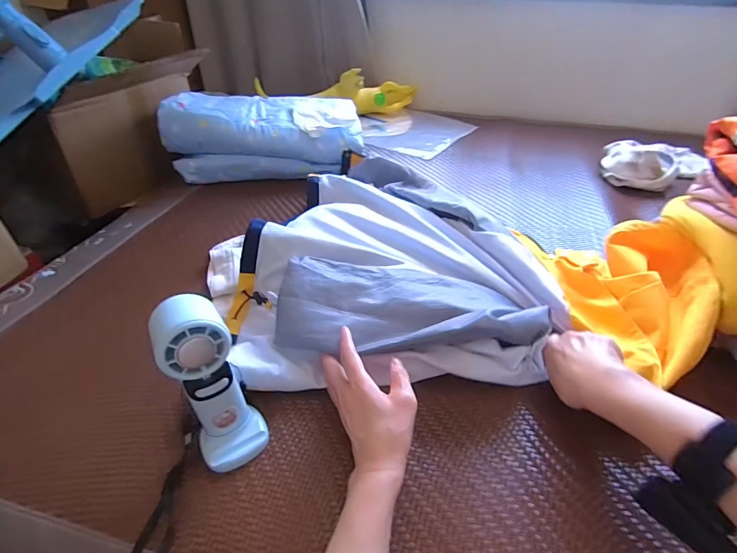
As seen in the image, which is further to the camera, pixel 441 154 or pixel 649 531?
pixel 441 154

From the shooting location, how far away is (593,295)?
0.557m

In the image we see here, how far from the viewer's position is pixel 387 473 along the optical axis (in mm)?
343

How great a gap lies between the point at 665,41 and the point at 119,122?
4.963 feet

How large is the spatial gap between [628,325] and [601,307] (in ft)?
0.127

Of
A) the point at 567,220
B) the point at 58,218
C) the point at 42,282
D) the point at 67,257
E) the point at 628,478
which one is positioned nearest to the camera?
the point at 628,478

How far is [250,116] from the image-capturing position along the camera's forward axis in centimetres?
83.7

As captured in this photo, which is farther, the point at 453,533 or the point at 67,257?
the point at 67,257

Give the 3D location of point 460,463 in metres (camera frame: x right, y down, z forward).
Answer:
(0.094, 0.192, 0.405)

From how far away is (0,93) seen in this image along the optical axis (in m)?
0.847

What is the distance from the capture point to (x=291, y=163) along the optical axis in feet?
2.838

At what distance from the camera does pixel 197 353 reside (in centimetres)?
33.4

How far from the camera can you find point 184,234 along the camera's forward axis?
27.96 inches

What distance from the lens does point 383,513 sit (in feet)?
1.076

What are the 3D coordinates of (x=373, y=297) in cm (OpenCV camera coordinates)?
(0.7, 2.6, 49.3)

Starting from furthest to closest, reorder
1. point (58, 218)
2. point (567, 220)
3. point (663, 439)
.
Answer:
point (58, 218) > point (567, 220) > point (663, 439)

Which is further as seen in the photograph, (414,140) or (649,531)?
(414,140)

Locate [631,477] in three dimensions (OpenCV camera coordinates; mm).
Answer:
(261, 200, 393)

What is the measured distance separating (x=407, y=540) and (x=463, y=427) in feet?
0.416

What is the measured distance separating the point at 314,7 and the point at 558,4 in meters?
0.786

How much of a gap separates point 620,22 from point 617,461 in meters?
1.396

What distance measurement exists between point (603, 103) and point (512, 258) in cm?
119.2

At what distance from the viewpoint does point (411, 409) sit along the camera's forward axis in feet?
1.248
